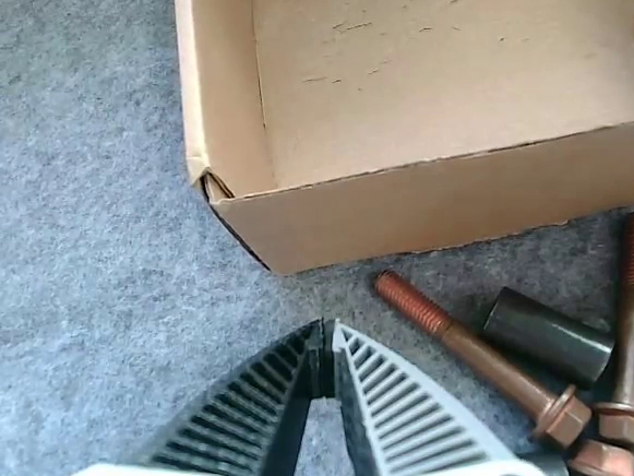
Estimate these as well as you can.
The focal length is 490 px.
The short sleeve width? (in inches) Digits only. 0.6
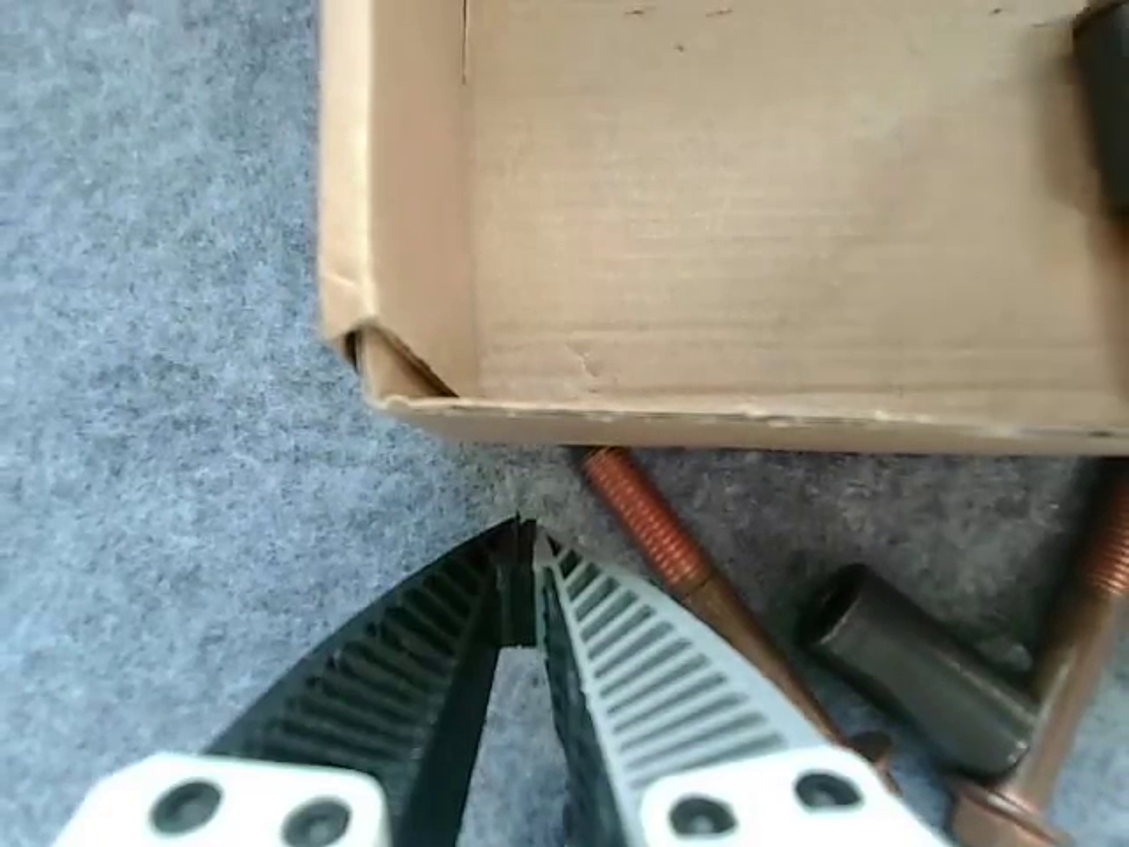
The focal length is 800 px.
The black sleeve width? (in inches) Digits only. 0.6
